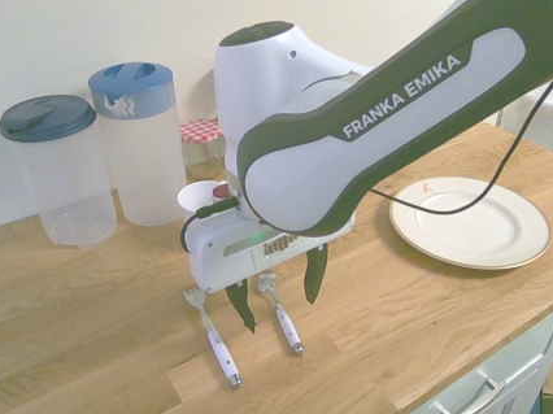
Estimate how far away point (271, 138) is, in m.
0.358
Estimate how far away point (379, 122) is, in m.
0.318
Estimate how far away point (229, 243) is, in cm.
53.1
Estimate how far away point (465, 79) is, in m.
0.289
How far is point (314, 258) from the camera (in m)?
0.617
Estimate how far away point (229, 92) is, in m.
0.447
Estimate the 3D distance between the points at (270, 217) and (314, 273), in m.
0.260
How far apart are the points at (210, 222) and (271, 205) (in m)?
0.162
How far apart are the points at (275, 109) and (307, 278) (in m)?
0.262
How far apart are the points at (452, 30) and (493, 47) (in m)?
0.024
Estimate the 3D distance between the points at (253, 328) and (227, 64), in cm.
32.3
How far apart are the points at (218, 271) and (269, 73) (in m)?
0.215
